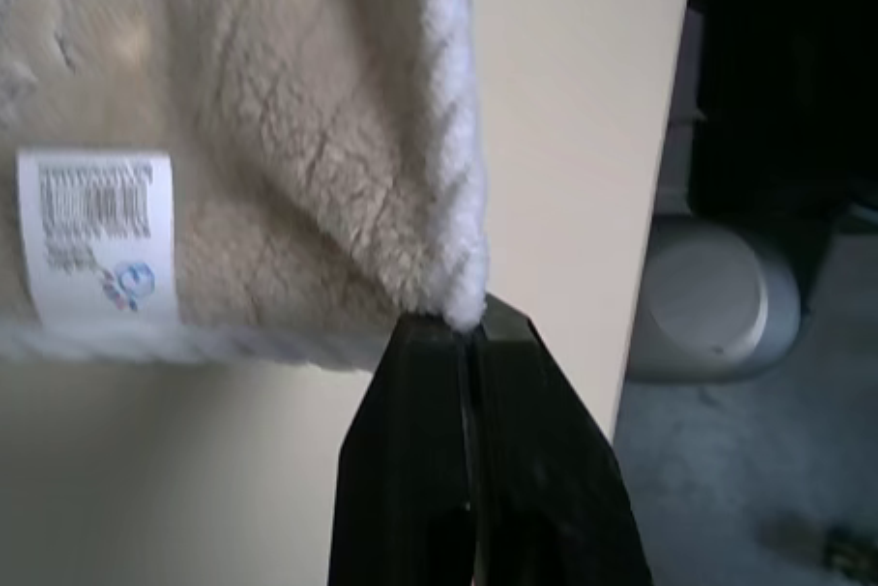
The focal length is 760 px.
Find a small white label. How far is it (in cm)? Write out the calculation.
Pixel: (97, 240)
Edge pixels: (93, 152), (101, 320)
Apparent span = √((101 − 93)² + (320 − 152)²) = 168 px
Actual span ≈ 3.5 cm
Distance from the camera = focal length × actual span / apparent span = 760 × 3.5 / 168 = 15.8 cm
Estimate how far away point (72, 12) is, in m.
0.163
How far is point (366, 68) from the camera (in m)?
0.155
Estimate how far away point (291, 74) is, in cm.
15.8
